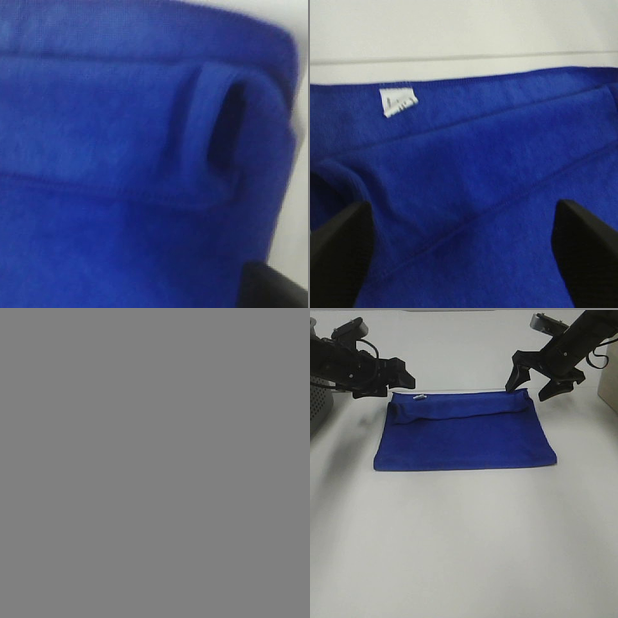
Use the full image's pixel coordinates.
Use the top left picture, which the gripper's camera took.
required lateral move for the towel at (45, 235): left
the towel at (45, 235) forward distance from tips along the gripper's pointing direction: 80 millimeters
